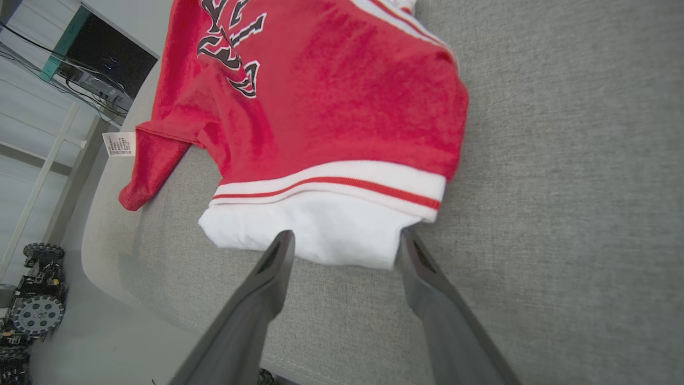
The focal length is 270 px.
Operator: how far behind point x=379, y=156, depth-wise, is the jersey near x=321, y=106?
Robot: About 2.5 centimeters
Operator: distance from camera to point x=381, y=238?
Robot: About 9.9 centimeters
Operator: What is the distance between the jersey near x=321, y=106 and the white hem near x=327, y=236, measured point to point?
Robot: About 6.3 centimeters
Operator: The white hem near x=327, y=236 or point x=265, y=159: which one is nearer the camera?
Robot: The white hem near x=327, y=236
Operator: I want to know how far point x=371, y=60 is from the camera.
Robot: About 11.0 centimeters
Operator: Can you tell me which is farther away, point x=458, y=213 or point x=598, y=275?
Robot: Point x=458, y=213
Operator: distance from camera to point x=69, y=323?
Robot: About 121.2 centimeters
